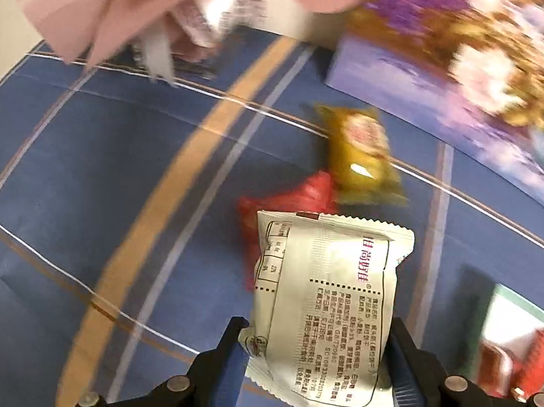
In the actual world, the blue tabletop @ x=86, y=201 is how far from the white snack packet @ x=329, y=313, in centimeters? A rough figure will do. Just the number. 24
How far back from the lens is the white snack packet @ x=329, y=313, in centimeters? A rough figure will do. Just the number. 10
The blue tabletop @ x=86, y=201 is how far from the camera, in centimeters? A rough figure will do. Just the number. 22
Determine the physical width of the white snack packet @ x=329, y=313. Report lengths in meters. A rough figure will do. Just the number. 0.05
